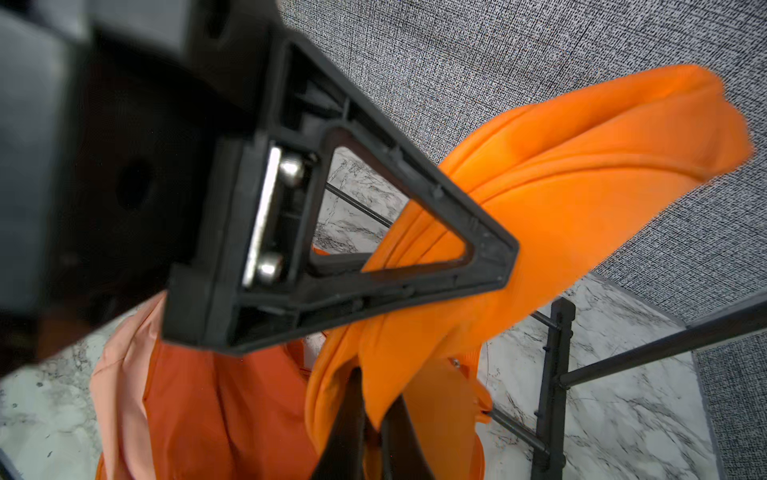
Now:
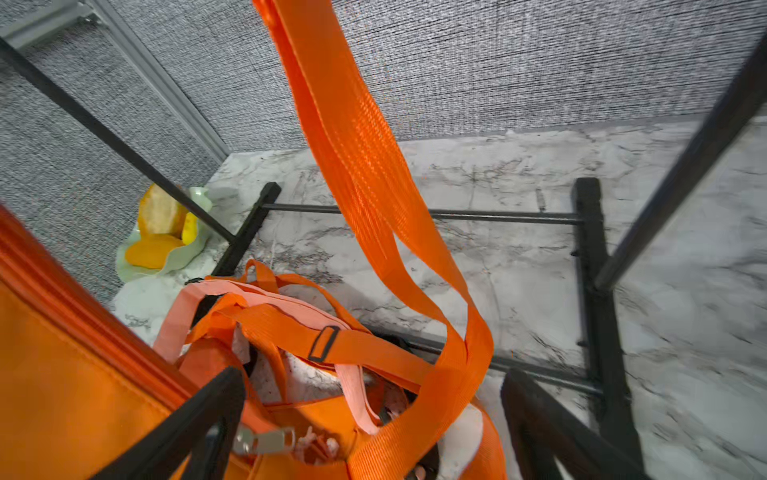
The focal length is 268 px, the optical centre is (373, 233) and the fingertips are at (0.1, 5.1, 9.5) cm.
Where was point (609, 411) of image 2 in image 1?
[550, 467]
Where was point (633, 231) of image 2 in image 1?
[598, 361]
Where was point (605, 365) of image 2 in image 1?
[554, 436]
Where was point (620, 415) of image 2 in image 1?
[556, 473]
